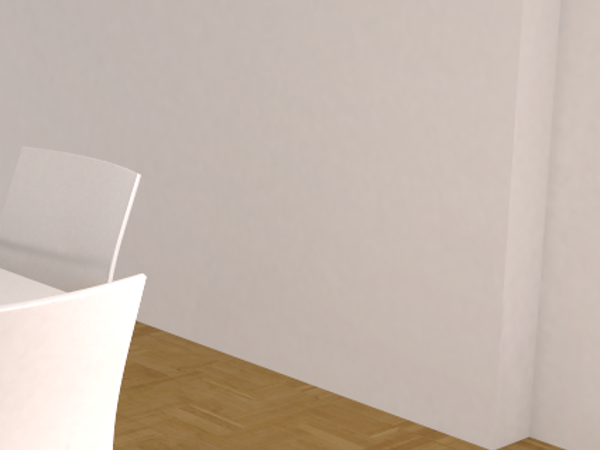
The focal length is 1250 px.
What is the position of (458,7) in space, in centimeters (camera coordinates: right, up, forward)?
(47, 64, 366)

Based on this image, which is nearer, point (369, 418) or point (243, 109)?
point (369, 418)

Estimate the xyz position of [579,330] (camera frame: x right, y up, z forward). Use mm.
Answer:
(833, -317, 3679)

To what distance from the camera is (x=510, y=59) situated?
3.54 m

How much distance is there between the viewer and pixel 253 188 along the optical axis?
4.43 meters

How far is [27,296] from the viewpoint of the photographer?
257cm

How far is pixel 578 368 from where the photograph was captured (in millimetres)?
3697

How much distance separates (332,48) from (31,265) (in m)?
1.39

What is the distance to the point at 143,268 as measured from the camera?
497cm

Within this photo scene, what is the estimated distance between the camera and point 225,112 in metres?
4.50

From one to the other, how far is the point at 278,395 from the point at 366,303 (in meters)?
0.44

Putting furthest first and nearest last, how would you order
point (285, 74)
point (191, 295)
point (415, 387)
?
point (191, 295), point (285, 74), point (415, 387)

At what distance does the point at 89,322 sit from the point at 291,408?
2.28m

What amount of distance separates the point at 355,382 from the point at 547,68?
1.25 metres

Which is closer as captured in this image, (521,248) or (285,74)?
(521,248)

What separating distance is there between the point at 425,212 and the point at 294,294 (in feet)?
2.27

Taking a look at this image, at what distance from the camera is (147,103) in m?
4.84

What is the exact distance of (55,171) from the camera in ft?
10.2

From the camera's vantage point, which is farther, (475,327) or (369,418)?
(369,418)

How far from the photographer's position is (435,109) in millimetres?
3769

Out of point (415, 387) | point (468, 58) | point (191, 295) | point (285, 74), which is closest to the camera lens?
point (468, 58)

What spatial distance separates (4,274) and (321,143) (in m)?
1.61

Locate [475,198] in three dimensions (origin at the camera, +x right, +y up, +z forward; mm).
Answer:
(519, 80, 3690)
